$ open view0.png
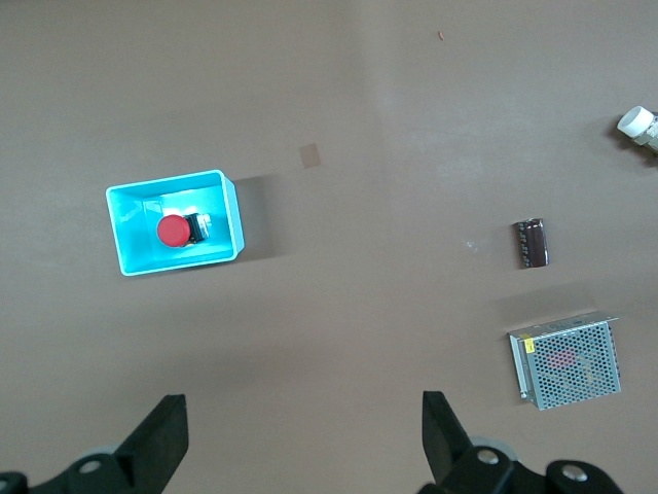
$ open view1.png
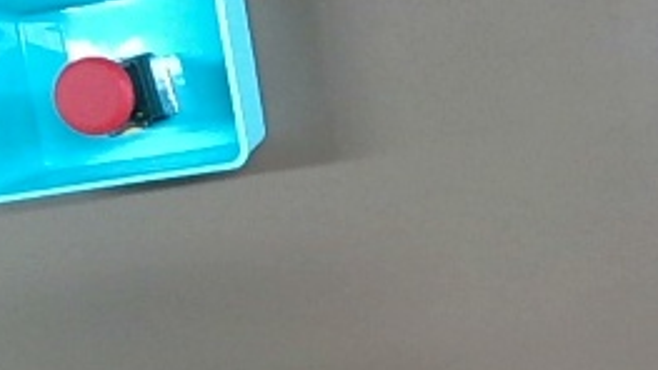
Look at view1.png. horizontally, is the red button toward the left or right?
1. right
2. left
2. left
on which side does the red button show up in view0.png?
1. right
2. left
2. left
